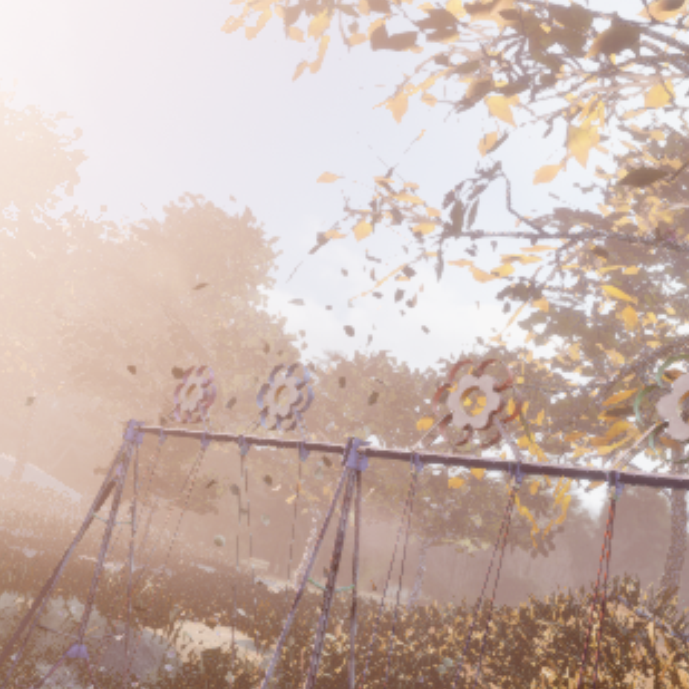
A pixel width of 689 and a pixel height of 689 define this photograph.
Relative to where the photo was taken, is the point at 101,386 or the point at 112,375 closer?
the point at 112,375

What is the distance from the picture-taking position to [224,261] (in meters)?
53.9

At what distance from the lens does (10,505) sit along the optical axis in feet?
179

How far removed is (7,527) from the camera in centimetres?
3949

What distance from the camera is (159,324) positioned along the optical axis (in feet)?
190

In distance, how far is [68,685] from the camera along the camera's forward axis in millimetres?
15022

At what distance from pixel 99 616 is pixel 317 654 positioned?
13.5m

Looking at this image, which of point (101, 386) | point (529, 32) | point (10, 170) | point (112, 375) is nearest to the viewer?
point (529, 32)

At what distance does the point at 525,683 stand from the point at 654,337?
31.9 meters

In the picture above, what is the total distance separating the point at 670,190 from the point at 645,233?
2.70 meters

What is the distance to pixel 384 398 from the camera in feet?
174

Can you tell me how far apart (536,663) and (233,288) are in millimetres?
39083

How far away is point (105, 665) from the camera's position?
17.9 m

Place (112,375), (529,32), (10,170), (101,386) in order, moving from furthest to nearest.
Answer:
(10,170), (101,386), (112,375), (529,32)

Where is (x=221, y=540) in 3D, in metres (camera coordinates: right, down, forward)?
(-2.93, 4.59, 16.12)

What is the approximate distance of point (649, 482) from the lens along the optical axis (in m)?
7.48

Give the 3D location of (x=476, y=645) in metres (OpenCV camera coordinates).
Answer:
(4.27, 10.25, 24.39)

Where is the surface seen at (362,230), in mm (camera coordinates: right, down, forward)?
(362, -3306, 21580)

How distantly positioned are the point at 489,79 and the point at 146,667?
18669 mm

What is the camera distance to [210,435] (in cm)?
1232

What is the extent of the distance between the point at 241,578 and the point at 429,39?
3130 cm

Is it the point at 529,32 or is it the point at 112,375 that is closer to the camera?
the point at 529,32

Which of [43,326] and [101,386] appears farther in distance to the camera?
[43,326]
